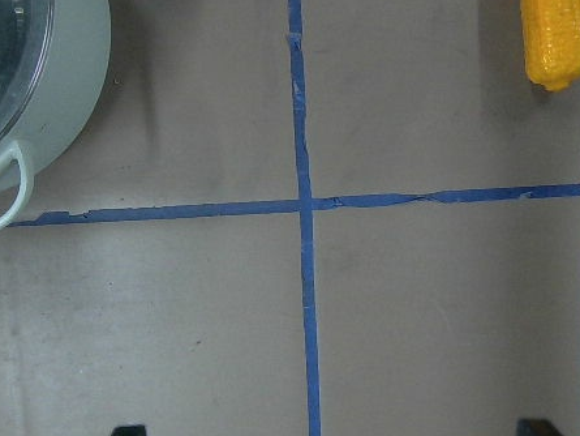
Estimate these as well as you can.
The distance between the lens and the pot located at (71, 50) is 14.3 inches.
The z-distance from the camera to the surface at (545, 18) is 17.0 inches.
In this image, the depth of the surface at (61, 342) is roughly 19.4 inches.
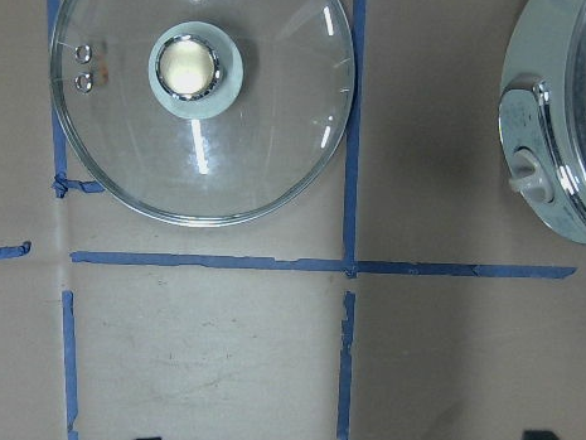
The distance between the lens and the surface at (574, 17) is 12.8 inches.
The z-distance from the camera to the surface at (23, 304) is 19.7 inches.
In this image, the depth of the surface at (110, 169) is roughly 18.9 inches.
